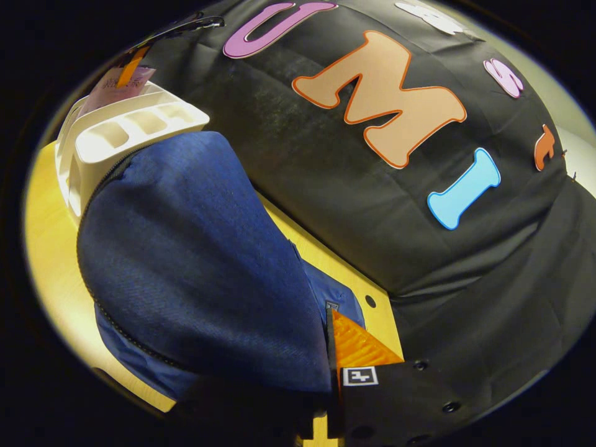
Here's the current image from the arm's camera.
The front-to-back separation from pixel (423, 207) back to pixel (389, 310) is 83 millimeters.
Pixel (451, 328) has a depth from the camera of 518 millimeters.
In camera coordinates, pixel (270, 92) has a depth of 370 millimeters.
